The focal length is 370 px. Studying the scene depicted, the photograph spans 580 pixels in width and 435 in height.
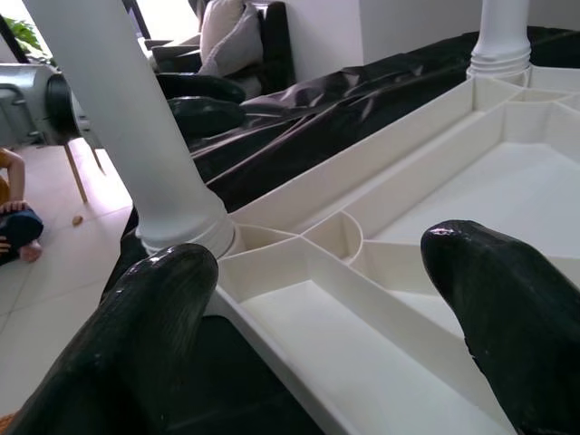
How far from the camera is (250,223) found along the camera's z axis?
24.6 cm

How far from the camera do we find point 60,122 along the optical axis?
0.275 m

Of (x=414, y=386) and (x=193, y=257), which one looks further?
(x=414, y=386)

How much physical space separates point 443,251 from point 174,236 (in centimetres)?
16.7

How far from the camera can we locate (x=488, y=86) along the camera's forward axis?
359 millimetres

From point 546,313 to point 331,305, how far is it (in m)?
0.144

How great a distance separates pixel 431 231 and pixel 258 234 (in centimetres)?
15.1

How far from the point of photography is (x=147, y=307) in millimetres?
68

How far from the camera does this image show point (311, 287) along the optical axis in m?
0.212

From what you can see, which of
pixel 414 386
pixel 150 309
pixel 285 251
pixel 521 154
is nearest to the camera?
pixel 150 309

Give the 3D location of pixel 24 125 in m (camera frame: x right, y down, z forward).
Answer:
(-0.192, -0.064, 0.266)

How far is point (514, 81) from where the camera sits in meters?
0.367

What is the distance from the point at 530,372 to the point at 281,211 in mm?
203

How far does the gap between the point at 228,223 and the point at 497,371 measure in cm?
18.5

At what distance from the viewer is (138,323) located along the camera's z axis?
65 millimetres

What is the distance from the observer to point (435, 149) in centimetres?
27.6

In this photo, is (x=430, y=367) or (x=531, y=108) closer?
(x=430, y=367)

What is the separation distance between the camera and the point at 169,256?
0.283 ft

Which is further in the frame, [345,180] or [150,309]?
[345,180]

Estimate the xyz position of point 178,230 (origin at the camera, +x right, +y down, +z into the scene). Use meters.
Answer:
(-0.066, 0.010, 0.220)

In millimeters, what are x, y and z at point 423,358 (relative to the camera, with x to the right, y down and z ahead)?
(59, 64, 162)

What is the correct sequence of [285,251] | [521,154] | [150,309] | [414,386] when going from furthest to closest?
[521,154] → [285,251] → [414,386] → [150,309]

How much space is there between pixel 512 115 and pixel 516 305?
11.72 inches
